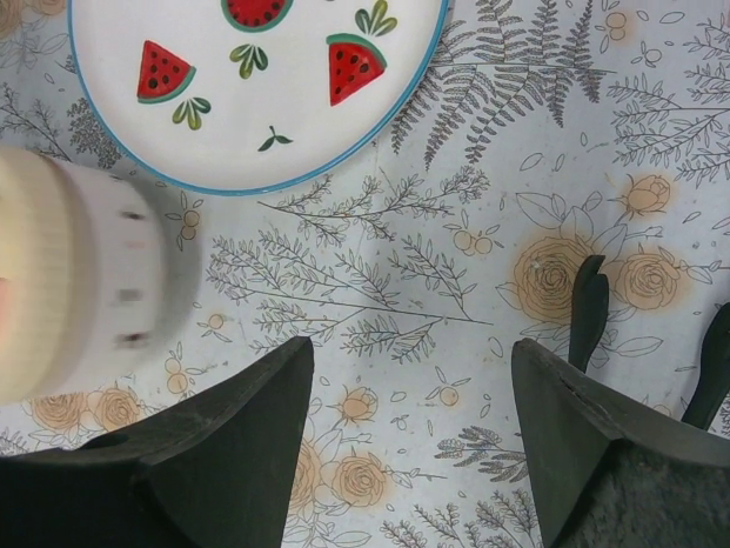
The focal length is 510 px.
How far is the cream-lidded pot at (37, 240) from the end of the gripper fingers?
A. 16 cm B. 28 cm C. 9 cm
A
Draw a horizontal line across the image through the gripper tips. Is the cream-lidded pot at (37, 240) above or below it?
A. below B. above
B
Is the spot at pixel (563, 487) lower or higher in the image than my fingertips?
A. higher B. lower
B
